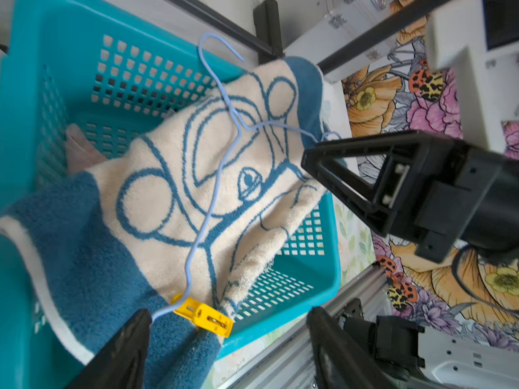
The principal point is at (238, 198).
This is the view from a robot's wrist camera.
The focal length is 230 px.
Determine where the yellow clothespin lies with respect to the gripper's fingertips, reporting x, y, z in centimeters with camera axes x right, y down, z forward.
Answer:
-2.5, 2.5, 6.0
